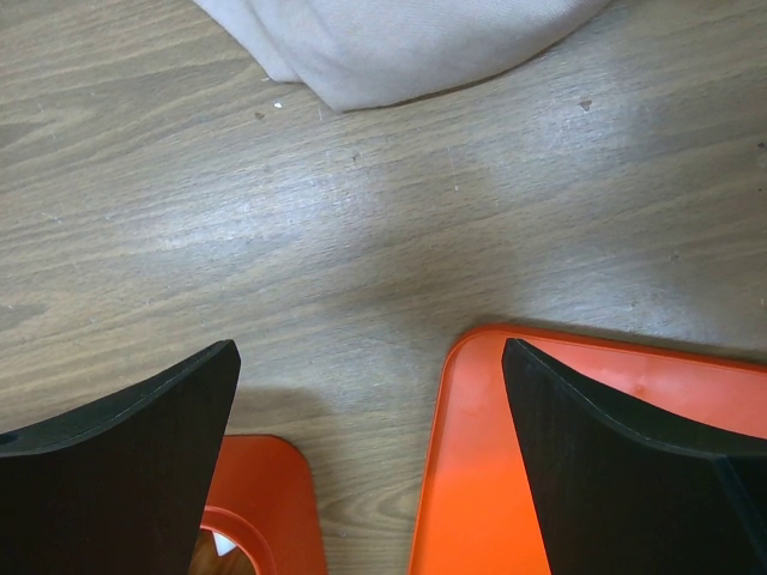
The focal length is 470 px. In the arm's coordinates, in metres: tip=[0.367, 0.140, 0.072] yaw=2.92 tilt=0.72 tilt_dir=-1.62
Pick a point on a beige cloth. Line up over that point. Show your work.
Beige cloth: at (363, 53)
Where the gripper would land: (392, 314)
Offset right in the image ~ -0.004 m
Offset up in the image ~ 0.096 m
Image right, in the arm's axes = (cos(yaw), sin(yaw)) = (cos(2.92), sin(2.92)) = (-0.976, 0.220)
Image up, in the arm's axes = (-sin(yaw), cos(yaw)) = (-0.220, -0.976)
Move = offset right * image right + offset up * image up = -0.004 * (-0.976, 0.220) + 0.096 * (-0.220, -0.976) = (-0.017, -0.095) m
Target = tip + move = (0.367, 0.140) + (-0.017, -0.095) = (0.350, 0.045) m
Length of the move = sqrt((-0.017)**2 + (-0.095)**2) = 0.097 m
Lined up already (within 0.02 m)? 0.097 >= 0.02, so no
